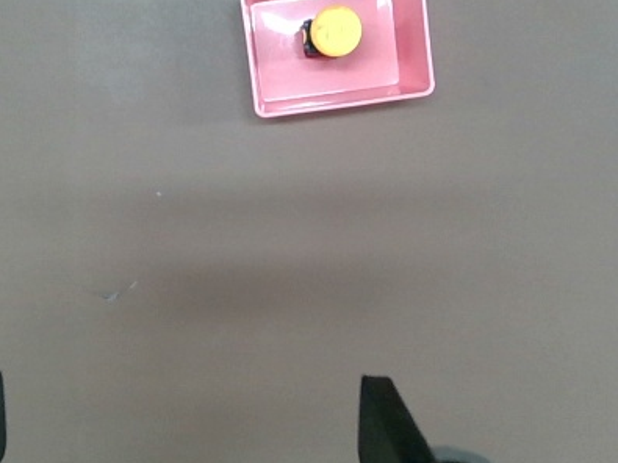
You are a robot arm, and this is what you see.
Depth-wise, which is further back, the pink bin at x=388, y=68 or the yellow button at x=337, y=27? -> the pink bin
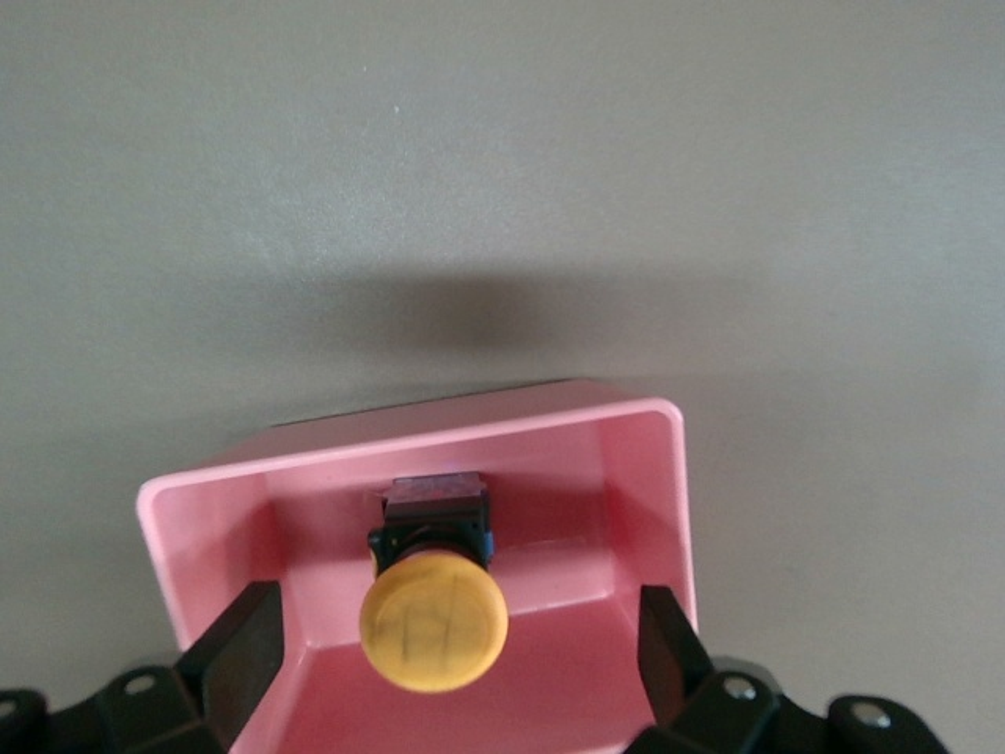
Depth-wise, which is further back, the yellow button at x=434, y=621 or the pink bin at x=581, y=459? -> the pink bin
